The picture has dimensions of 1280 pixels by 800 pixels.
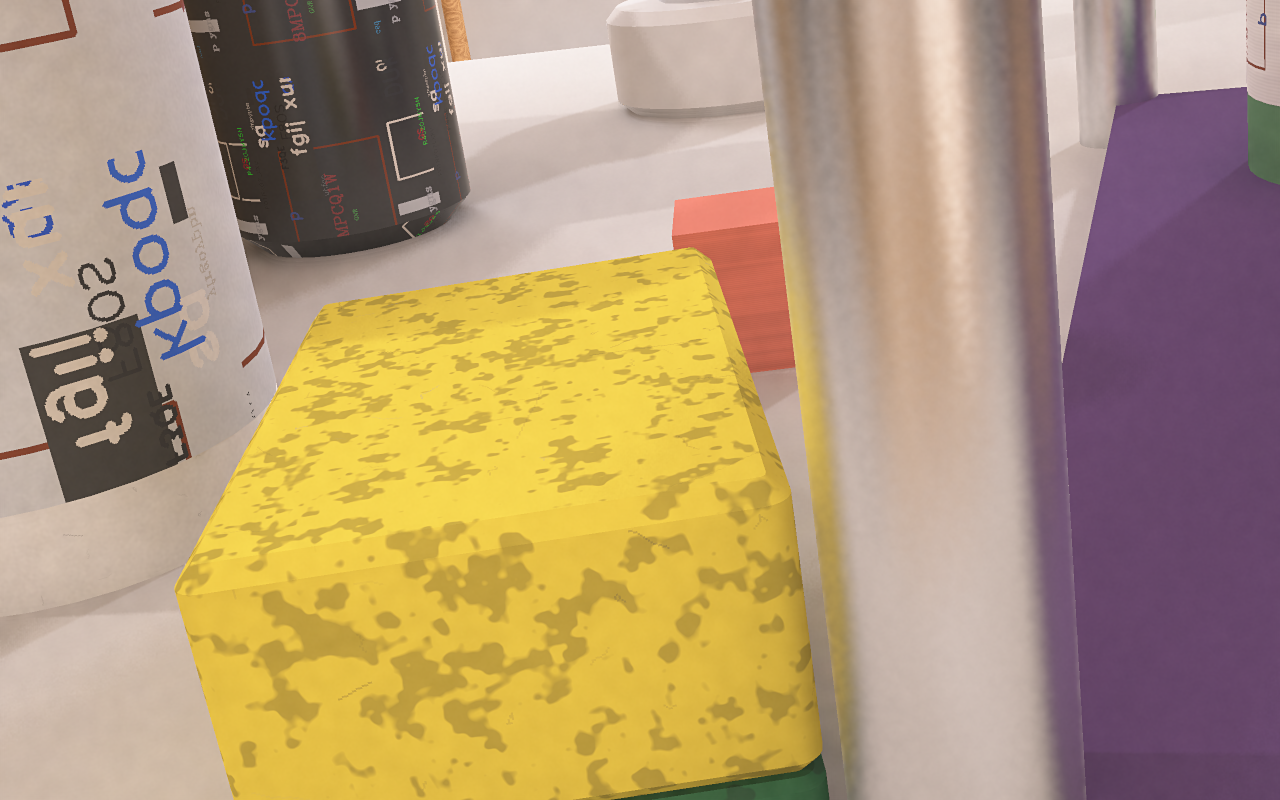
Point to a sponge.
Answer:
(512, 555)

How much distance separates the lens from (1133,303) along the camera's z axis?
9.53 inches

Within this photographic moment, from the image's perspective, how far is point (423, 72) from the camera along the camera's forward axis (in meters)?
0.394

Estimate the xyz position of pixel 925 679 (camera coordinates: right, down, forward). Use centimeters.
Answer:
(2.1, 2.1, 11.4)

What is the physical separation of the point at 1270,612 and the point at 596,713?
0.067 m

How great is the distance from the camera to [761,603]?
0.138m

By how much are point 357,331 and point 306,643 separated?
0.224ft

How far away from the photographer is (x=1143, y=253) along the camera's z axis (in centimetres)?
26.5

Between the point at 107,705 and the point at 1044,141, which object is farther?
the point at 107,705

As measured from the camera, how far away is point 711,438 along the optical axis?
0.146 meters

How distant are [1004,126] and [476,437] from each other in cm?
7.1

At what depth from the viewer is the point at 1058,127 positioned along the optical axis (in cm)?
41.5

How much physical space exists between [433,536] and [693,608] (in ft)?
0.079

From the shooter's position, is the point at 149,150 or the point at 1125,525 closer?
the point at 1125,525

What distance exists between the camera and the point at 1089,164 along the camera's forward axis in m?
0.372

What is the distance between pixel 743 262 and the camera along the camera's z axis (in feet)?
0.862

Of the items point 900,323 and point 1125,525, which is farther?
point 1125,525

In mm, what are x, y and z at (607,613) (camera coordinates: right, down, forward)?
(-3, 19, 137)
